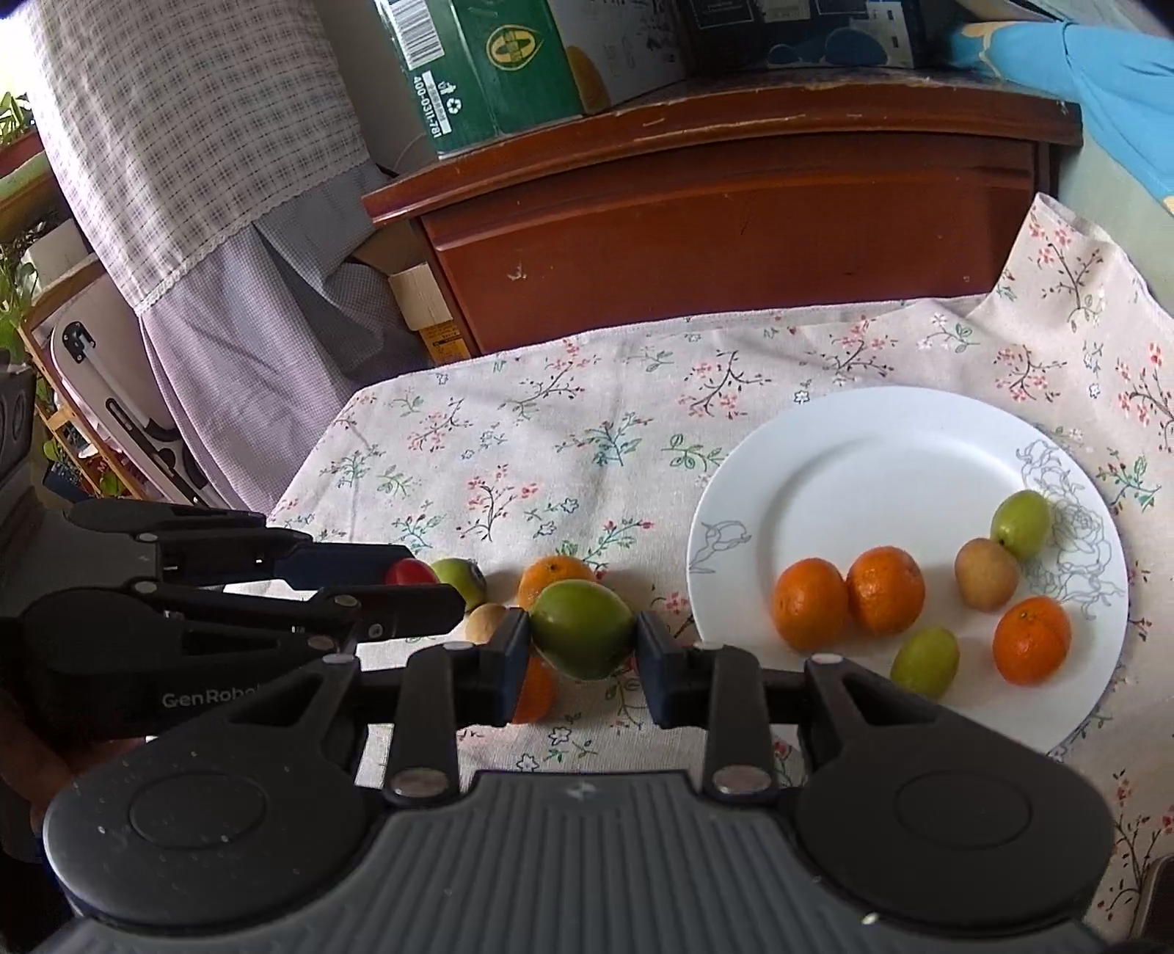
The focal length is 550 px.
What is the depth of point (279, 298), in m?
0.500
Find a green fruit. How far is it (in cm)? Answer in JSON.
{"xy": [580, 627], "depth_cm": 13.4}
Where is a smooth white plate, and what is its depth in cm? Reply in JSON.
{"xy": [910, 468], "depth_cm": 23.2}
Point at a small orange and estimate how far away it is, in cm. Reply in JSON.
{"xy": [886, 584], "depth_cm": 16.9}
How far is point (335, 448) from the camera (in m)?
0.419
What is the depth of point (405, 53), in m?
0.256
